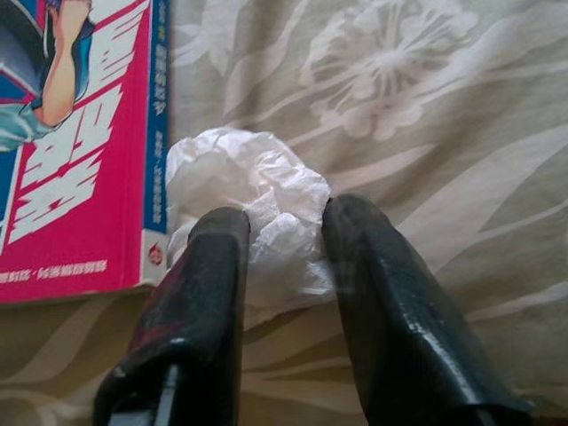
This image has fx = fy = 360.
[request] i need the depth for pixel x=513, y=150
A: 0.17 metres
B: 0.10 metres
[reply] B
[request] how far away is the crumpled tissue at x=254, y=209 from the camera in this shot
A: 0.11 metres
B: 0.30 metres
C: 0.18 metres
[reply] A
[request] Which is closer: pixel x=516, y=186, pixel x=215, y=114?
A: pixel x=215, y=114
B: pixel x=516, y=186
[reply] B
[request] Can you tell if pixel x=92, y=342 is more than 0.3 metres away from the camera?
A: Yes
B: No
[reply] B
